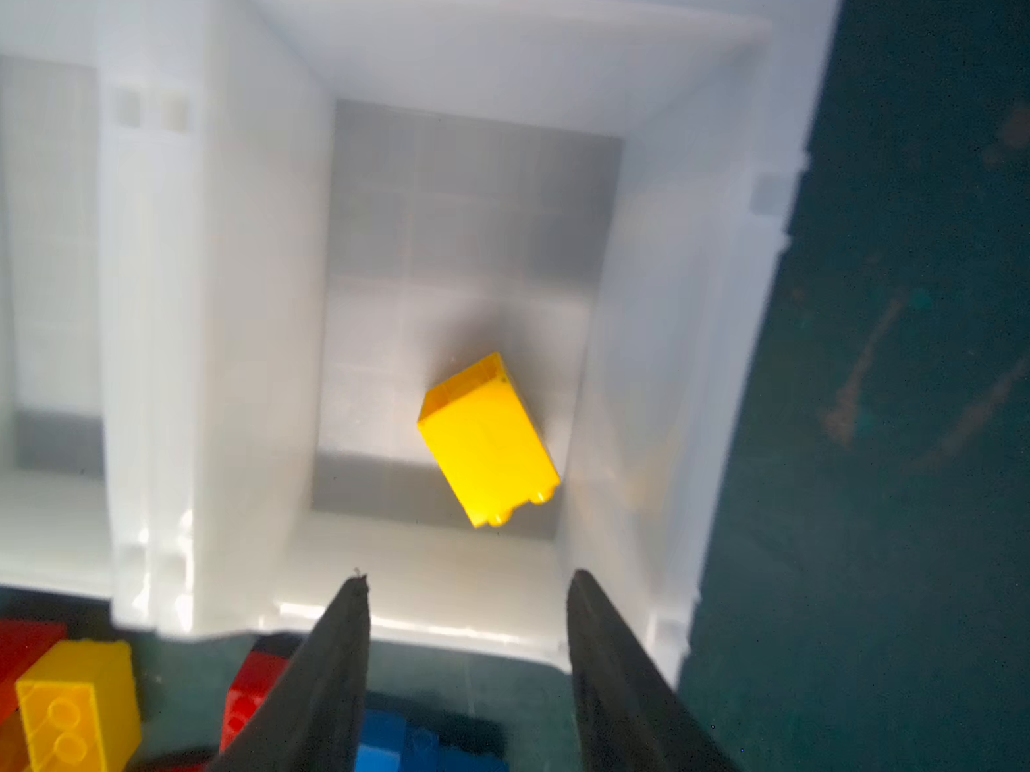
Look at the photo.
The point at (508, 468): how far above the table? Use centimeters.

3.4 centimeters

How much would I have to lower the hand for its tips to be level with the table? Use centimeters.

8.5 centimeters

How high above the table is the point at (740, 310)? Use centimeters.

7.4 centimeters

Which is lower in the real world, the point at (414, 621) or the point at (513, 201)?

the point at (513, 201)

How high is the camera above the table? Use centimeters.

16.7 centimeters

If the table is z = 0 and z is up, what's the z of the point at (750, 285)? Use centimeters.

7.5 centimeters

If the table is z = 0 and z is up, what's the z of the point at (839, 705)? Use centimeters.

0.0 centimeters

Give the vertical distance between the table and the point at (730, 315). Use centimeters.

7.4 centimeters

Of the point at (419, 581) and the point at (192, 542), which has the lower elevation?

the point at (419, 581)

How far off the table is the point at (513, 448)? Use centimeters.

3.4 centimeters

